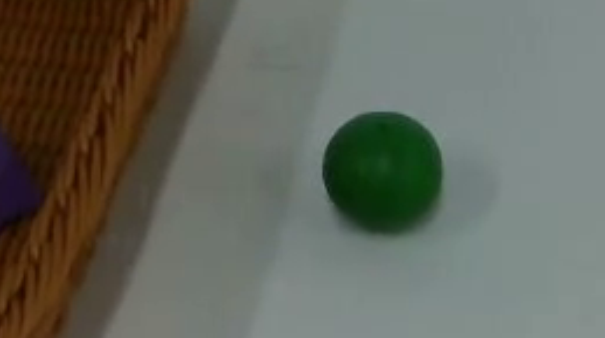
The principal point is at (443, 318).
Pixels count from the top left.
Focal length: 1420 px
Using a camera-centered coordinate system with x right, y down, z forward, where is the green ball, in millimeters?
(-22, -55, 511)
